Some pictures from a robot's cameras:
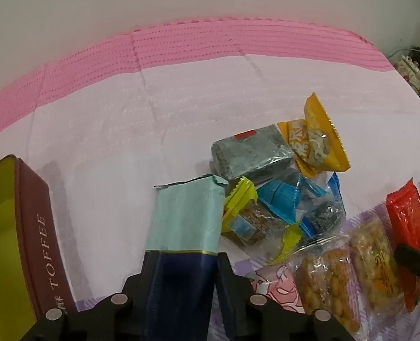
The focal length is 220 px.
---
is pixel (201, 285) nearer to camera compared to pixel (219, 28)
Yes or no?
Yes.
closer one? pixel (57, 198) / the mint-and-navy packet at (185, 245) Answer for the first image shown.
The mint-and-navy packet at (185, 245).
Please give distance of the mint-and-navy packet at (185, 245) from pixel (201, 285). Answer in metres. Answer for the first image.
0.023 m.
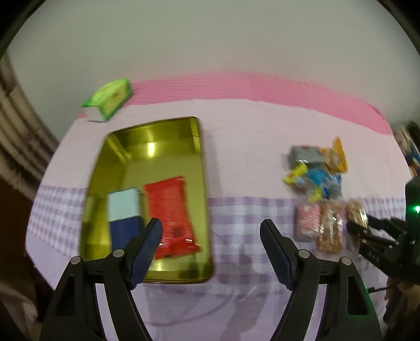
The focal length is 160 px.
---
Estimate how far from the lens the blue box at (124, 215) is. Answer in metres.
0.201 m.
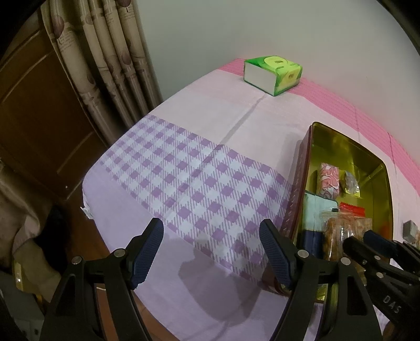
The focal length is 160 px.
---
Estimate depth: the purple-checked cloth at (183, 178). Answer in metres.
0.216 m.
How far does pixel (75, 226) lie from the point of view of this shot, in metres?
0.729 m.
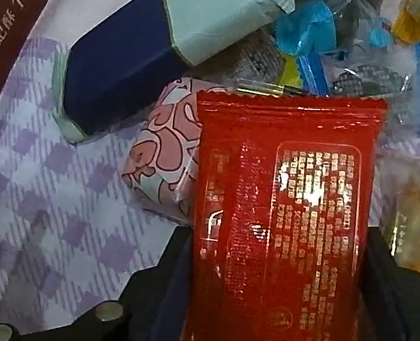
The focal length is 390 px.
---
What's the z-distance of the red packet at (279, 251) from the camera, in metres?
0.107 m.
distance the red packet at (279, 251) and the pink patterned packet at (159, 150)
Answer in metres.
0.057 m.
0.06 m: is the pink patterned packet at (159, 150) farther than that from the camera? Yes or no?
Yes.
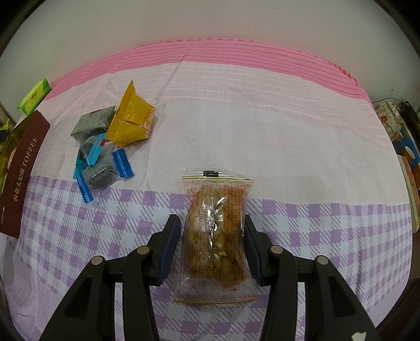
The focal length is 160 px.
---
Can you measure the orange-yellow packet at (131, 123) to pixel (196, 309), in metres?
0.169 m.
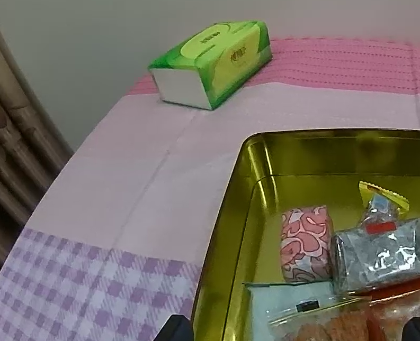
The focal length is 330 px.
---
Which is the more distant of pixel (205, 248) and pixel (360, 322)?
Pixel (205, 248).
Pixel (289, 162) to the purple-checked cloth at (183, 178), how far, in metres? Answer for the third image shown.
0.155 m.
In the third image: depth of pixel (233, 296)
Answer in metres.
0.138 m.
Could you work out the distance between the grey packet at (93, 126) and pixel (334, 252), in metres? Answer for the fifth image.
0.282 m.
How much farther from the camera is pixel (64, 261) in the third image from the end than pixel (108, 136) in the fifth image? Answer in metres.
0.038 m.
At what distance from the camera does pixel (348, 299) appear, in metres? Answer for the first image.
0.111 m.
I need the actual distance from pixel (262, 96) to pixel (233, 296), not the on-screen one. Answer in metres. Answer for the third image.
0.360 m.
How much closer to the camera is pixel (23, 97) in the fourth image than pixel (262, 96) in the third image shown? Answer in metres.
0.115 m.
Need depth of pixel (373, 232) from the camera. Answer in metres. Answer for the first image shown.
0.142 m.
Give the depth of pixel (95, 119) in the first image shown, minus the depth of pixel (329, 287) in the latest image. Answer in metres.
0.034 m.
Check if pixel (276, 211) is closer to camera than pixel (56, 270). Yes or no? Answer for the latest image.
Yes.
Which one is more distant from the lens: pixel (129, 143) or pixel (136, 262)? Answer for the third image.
Pixel (129, 143).
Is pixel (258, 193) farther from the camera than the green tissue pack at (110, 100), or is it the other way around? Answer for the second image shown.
The green tissue pack at (110, 100).
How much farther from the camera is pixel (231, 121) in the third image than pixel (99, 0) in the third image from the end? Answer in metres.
0.060 m.
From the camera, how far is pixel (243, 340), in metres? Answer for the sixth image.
0.180 m.
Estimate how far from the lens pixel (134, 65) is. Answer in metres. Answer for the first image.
0.261 m.
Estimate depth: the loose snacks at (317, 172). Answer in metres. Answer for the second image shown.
0.215 m.
